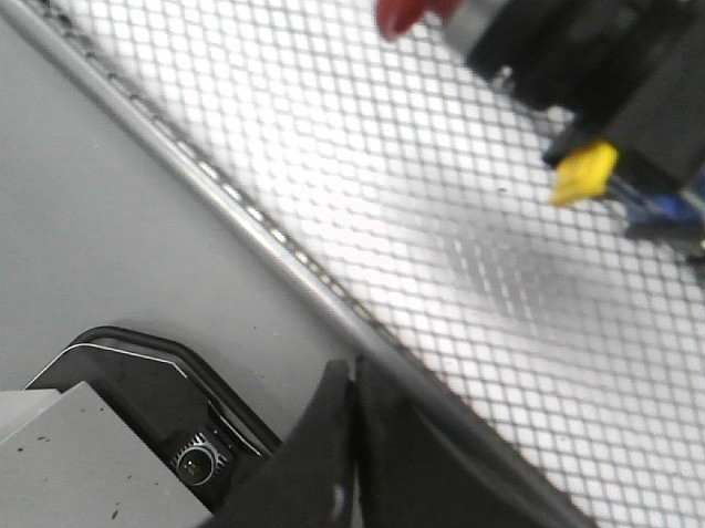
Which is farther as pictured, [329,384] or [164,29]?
[164,29]

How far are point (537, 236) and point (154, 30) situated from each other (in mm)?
162

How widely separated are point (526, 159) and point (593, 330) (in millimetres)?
67

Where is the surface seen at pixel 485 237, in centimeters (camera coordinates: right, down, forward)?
(4.9, -1.0, 20.2)

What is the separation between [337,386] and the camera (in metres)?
0.098

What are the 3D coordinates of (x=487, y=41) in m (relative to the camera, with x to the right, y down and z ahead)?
(0.021, -0.034, 0.084)

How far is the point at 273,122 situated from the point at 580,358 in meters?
0.142

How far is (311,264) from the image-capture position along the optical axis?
197mm

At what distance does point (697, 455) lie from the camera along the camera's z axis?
199 mm

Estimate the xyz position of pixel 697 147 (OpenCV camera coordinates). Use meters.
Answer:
(0.053, -0.018, 0.085)

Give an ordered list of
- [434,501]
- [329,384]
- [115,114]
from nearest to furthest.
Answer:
1. [434,501]
2. [329,384]
3. [115,114]

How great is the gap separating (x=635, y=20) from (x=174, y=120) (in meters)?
0.163

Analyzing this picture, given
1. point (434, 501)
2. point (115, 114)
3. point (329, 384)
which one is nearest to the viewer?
point (434, 501)

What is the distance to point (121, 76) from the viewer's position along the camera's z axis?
20.3 centimetres

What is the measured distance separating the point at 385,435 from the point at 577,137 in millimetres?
59

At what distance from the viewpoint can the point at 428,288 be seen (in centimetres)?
20.1

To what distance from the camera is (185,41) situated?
0.203 m

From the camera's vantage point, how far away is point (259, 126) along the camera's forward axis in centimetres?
20.3

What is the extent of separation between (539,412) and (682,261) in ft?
0.251

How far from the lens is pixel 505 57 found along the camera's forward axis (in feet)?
0.280

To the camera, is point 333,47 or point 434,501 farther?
point 333,47

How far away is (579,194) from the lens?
97 mm
